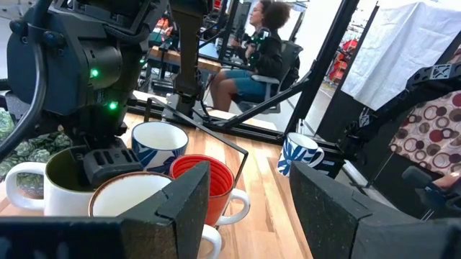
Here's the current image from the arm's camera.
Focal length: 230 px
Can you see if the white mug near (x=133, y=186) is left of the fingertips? yes
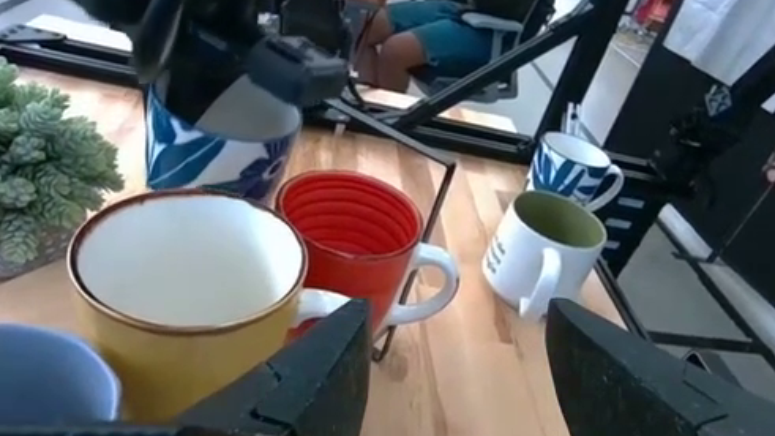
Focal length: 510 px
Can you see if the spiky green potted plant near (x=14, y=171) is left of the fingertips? yes
